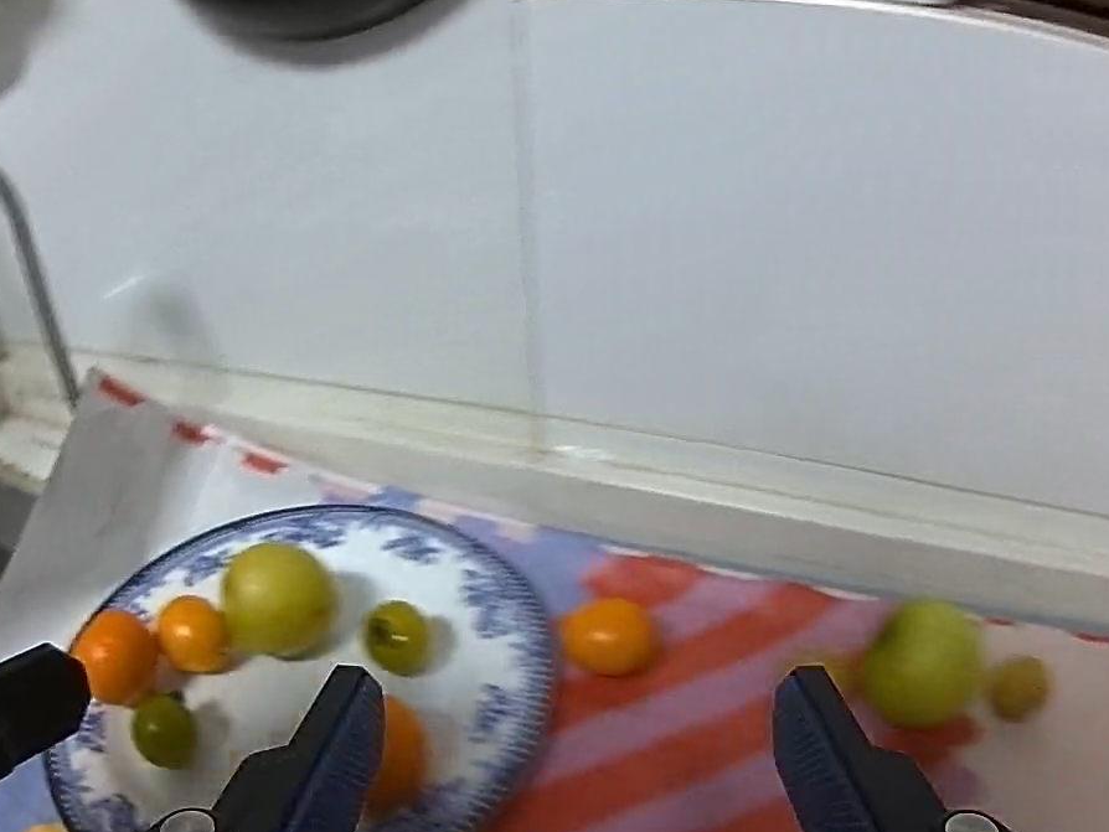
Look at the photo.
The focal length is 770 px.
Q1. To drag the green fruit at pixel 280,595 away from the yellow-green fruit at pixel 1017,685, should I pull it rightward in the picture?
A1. no

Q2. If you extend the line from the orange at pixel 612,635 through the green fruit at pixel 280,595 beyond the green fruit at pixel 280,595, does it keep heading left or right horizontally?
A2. left

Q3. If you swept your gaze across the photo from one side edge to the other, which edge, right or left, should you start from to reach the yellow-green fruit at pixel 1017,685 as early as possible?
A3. right

